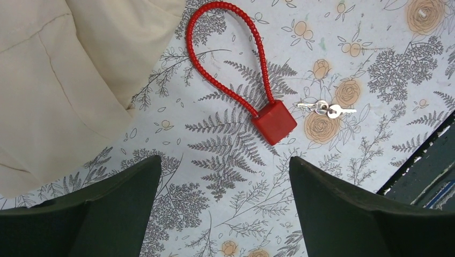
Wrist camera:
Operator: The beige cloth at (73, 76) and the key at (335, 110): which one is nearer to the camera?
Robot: The beige cloth.
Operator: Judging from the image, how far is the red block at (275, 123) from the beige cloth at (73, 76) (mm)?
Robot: roughly 163mm
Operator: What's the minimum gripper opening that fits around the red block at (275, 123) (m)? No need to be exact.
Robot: 0.03m or so.
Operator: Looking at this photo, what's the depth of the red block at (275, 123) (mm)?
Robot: The camera is 215mm from the red block at (275, 123).
